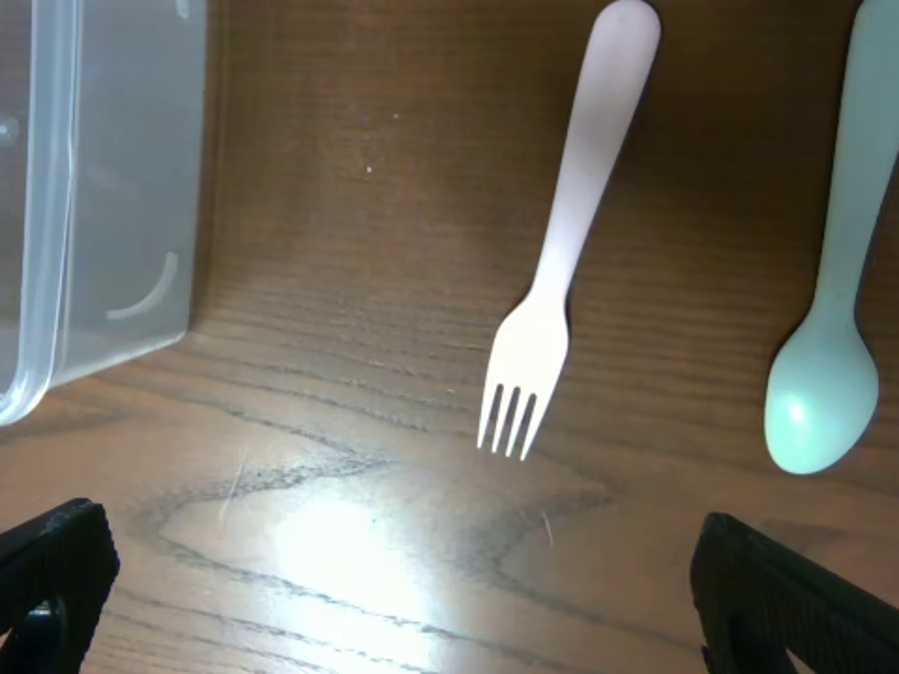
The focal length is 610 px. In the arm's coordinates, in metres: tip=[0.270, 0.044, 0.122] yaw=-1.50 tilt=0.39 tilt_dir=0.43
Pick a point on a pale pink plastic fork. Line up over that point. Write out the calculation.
Pale pink plastic fork: pixel (530, 349)
Spot straight below the gripper: (447, 406)
Error right in the picture ~ 0.031 m
Error up in the picture ~ 0.022 m
Picture right, in the arm's axes = (cos(yaw), sin(yaw)) = (cos(-1.50), sin(-1.50)) = (0.071, -0.997)
Picture up, in the arm's axes = (-sin(yaw), cos(yaw)) = (0.997, 0.071)
Move = error right * picture right + error up * picture up = 0.031 * (0.071, -0.997) + 0.022 * (0.997, 0.071) = (0.024, -0.029) m
Target = tip + move = (0.270, 0.044) + (0.024, -0.029) = (0.294, 0.015) m
Length of the move = sqrt(0.024**2 + (-0.029)**2) = 0.038 m
Lined up before the move (within 0.02 m)? 0.038 >= 0.02, so no
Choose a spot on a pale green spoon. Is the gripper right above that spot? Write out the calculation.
Pale green spoon: pixel (821, 392)
Spot straight below the gripper: (447, 406)
Error right in the picture ~ 0.125 m
Error up in the picture ~ 0.010 m
Picture right, in the arm's axes = (cos(yaw), sin(yaw)) = (cos(-1.50), sin(-1.50)) = (0.071, -0.997)
Picture up, in the arm's axes = (-sin(yaw), cos(yaw)) = (0.997, 0.071)
Move = error right * picture right + error up * picture up = 0.125 * (0.071, -0.997) + 0.010 * (0.997, 0.071) = (0.019, -0.124) m
Target = tip + move = (0.270, 0.044) + (0.019, -0.124) = (0.289, -0.080) m
Length of the move = sqrt(0.019**2 + (-0.124)**2) = 0.125 m
Lined up (within 0.02 m)? 0.125 >= 0.02, so no
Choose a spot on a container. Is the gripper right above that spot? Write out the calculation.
Container: pixel (0, 113)
Spot straight below the gripper: (447, 406)
Error right in the picture ~ -0.178 m
Error up in the picture ~ 0.114 m
Picture right, in the arm's axes = (cos(yaw), sin(yaw)) = (cos(-1.50), sin(-1.50)) = (0.071, -0.997)
Picture up, in the arm's axes = (-sin(yaw), cos(yaw)) = (0.997, 0.071)
Move = error right * picture right + error up * picture up = -0.178 * (0.071, -0.997) + 0.114 * (0.997, 0.071) = (0.101, 0.186) m
Target = tip + move = (0.270, 0.044) + (0.101, 0.186) = (0.371, 0.230) m
Length of the move = sqrt(0.101**2 + 0.186**2) = 0.212 m
Lined up (within 0.02 m)? 0.212 >= 0.02, so no
